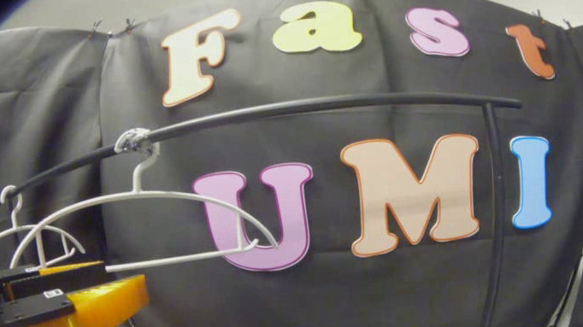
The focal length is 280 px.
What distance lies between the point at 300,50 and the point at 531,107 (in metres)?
0.69

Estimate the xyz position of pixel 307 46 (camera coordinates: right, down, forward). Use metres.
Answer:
(0.030, -0.365, 0.681)

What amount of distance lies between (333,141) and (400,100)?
12.56 inches

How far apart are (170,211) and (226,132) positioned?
270mm

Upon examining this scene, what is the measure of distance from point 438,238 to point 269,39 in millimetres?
746

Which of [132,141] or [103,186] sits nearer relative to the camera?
[132,141]

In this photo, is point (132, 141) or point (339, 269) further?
point (339, 269)

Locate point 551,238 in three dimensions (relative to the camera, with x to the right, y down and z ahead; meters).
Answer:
(0.788, 0.198, 0.519)

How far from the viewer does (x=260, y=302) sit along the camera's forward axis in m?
0.60

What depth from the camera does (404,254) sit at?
57.7cm

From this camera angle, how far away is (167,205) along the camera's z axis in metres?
0.66

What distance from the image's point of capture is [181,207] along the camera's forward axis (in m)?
0.67

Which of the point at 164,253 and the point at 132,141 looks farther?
the point at 164,253

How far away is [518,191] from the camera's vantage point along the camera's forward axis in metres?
0.55

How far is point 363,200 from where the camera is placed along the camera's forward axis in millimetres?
590

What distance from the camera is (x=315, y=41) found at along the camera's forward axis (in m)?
0.68

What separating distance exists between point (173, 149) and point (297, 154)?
1.065ft

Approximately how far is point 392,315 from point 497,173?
515 millimetres

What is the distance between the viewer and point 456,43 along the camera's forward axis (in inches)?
25.08

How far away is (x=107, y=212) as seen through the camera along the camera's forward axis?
2.046ft

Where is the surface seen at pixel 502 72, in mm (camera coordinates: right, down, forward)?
(595, -364, 604)
